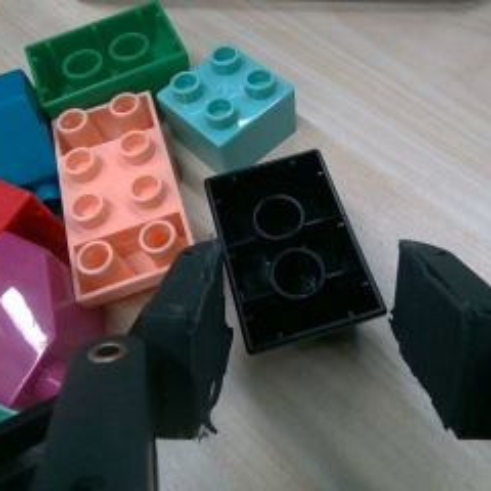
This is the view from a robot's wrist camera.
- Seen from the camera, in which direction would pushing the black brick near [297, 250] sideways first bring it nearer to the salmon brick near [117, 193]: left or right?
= left
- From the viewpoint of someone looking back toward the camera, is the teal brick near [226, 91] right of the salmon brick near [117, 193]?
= no
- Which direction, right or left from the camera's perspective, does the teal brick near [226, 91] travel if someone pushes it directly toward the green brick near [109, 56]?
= left
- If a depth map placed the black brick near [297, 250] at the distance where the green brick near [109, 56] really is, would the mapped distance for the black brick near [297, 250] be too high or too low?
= too high
